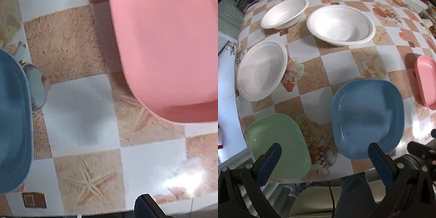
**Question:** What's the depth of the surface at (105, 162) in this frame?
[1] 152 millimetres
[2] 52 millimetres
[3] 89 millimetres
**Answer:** 1

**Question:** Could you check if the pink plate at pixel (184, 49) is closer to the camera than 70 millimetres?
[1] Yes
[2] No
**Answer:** 2

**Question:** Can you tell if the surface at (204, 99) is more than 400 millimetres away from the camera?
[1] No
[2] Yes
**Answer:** 1

